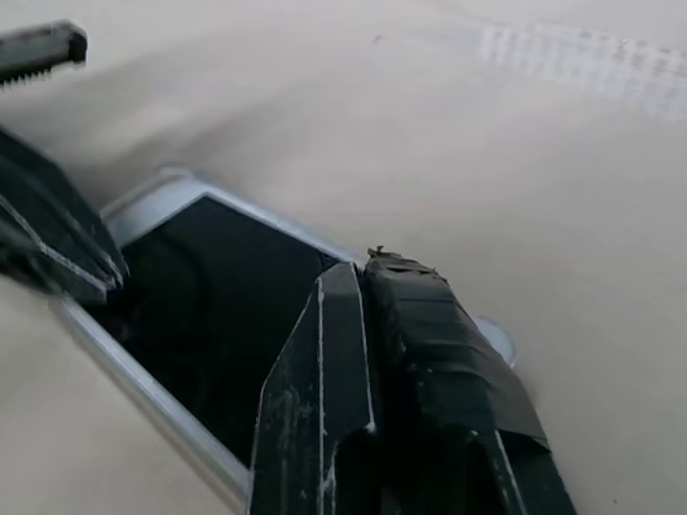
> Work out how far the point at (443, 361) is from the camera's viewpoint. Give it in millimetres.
64 mm
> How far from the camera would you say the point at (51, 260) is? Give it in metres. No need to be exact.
0.11 m
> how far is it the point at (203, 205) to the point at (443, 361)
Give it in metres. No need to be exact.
0.11 m
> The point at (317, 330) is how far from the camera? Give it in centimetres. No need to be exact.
7 cm
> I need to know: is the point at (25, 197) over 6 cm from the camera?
Yes
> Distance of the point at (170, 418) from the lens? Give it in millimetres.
106 mm
